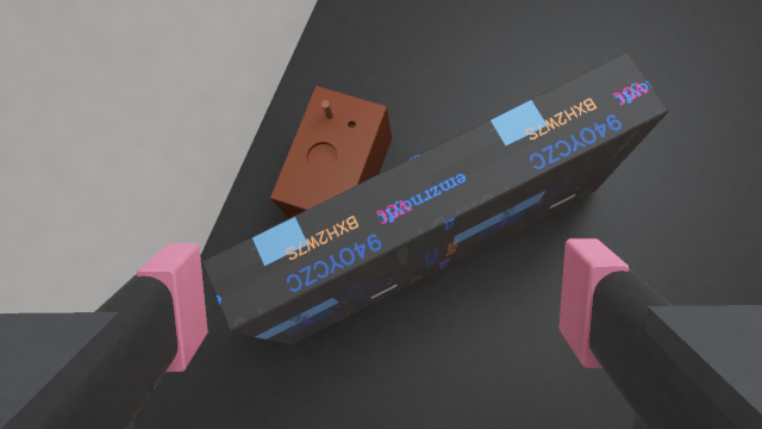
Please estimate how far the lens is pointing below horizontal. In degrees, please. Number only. 74
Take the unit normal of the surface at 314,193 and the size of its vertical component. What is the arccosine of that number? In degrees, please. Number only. 0
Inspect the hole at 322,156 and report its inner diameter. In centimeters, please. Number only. 2
